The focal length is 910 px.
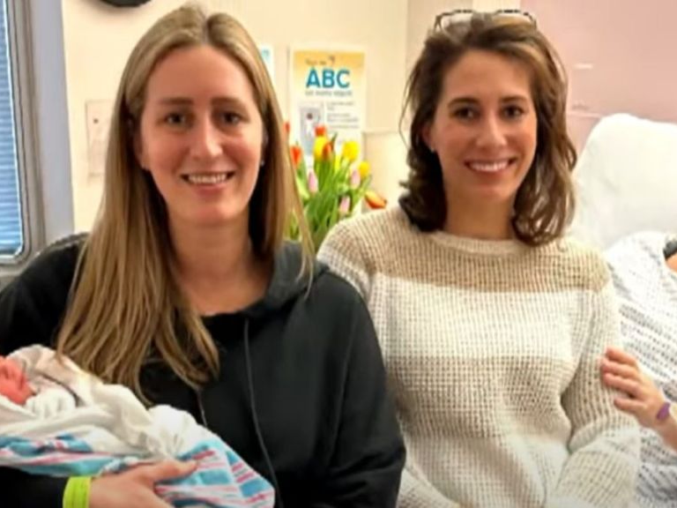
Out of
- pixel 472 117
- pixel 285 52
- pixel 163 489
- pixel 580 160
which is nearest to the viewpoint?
pixel 163 489

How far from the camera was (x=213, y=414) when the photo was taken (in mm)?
1235

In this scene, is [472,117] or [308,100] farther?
[308,100]

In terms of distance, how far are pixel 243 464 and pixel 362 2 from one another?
1.76m

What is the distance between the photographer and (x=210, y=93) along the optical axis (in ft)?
4.02

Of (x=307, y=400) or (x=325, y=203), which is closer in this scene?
(x=307, y=400)

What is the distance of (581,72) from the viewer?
7.54 feet

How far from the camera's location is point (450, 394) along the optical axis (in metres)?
1.34

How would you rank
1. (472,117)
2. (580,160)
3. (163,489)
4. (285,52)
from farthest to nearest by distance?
(285,52), (580,160), (472,117), (163,489)

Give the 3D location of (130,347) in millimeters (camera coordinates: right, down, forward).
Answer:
(-282, 126, 1247)

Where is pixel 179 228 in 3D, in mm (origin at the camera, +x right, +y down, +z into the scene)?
(-227, -36, 1309)

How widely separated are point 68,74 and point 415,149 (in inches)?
40.8

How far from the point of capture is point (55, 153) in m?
2.27

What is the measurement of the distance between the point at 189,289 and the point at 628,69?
4.42ft

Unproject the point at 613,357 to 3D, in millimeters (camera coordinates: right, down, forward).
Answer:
(426, 160, 1403)

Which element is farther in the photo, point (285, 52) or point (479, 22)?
point (285, 52)

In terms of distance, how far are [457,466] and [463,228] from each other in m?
0.37

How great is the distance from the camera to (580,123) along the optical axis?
7.63 ft

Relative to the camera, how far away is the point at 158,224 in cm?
133

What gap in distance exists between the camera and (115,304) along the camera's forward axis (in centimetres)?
126

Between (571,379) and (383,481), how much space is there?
36cm

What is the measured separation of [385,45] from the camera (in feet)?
8.85

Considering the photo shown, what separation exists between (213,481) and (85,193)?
124 centimetres
